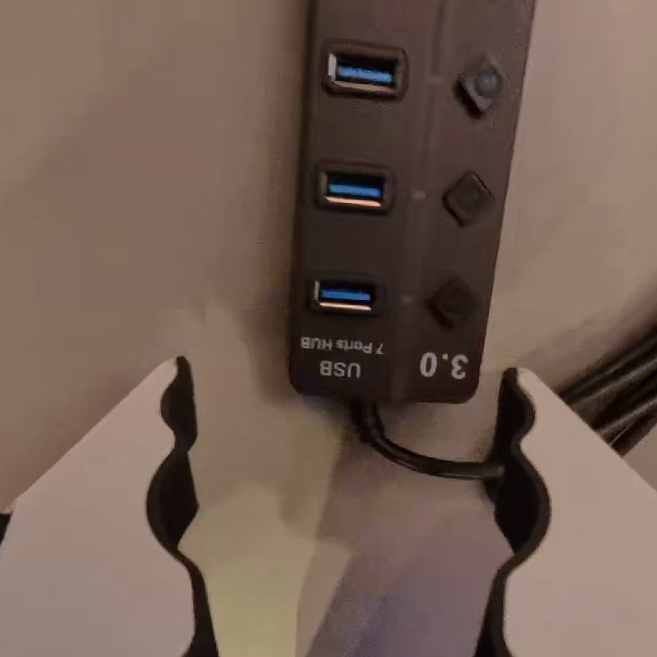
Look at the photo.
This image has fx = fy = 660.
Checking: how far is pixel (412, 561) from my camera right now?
Roughly 183 millimetres from the viewpoint.
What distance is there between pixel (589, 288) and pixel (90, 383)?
132 millimetres
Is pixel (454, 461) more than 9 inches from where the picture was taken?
no
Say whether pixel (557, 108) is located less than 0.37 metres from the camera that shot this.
yes
